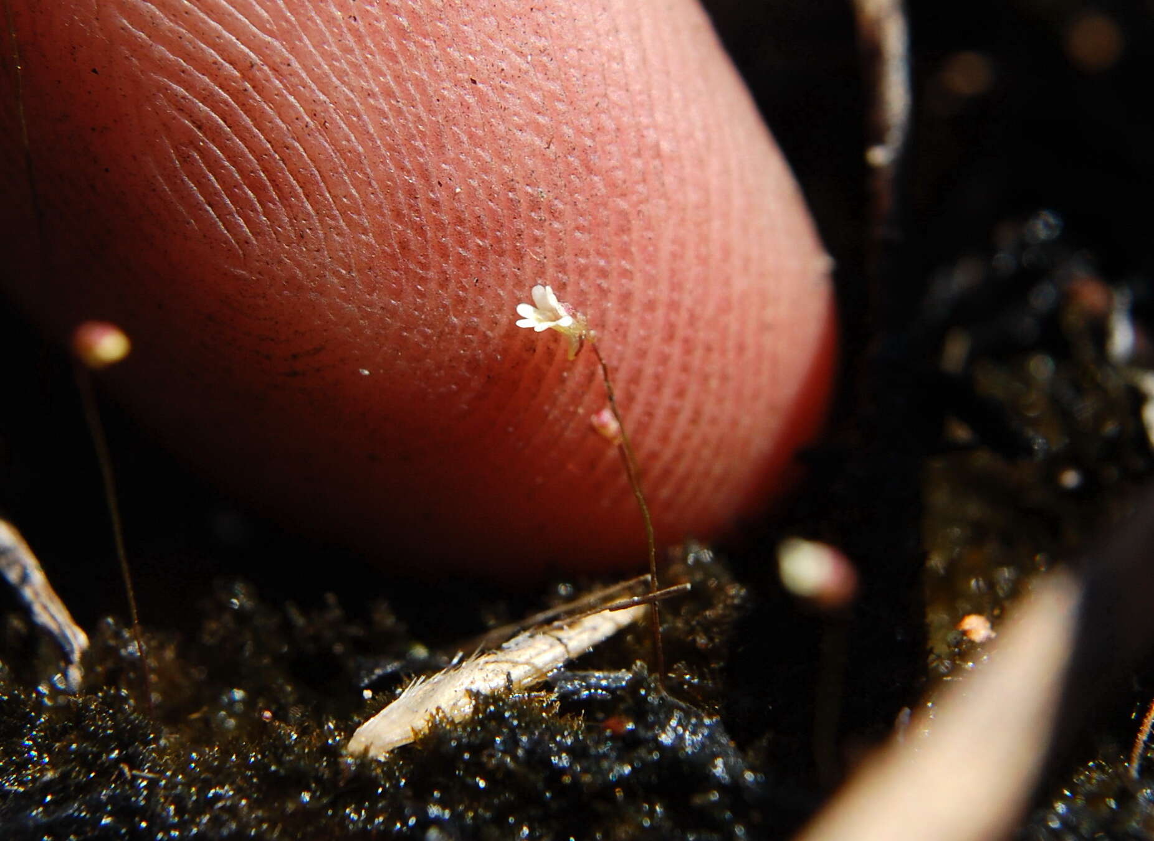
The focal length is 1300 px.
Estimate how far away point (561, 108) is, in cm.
3.2
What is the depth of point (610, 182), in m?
0.033
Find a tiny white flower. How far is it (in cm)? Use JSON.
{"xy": [552, 317], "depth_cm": 3.2}
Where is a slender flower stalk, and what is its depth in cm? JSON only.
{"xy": [576, 337], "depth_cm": 3.2}
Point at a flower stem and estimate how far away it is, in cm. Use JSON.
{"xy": [645, 512], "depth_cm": 3.3}
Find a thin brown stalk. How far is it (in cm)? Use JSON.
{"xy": [116, 521], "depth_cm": 3.2}
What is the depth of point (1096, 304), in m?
0.045
